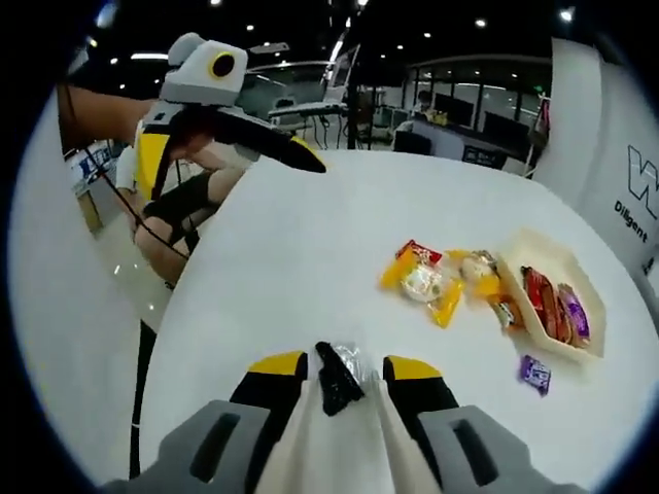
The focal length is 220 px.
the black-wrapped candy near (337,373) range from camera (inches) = 5.4
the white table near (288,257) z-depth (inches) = 9.0
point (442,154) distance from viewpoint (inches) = 78.3
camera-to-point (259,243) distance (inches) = 9.6
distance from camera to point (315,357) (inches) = 5.8
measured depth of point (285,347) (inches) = 6.0
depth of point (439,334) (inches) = 6.4
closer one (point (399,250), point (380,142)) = point (399,250)
